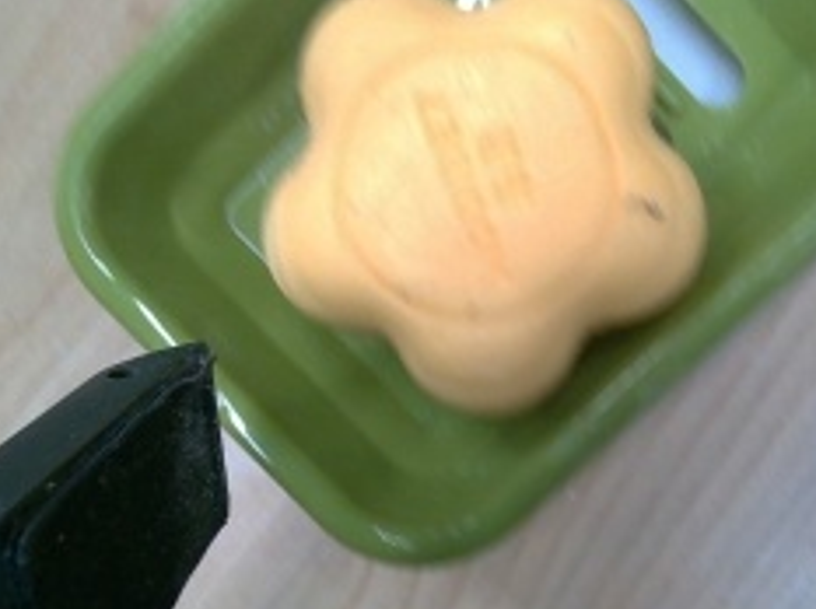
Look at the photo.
the orange flower-shaped soap @ <492, 204> physical width:
60 mm
further back: the orange flower-shaped soap @ <492, 204> or the green soap dish @ <166, 218>:
The green soap dish
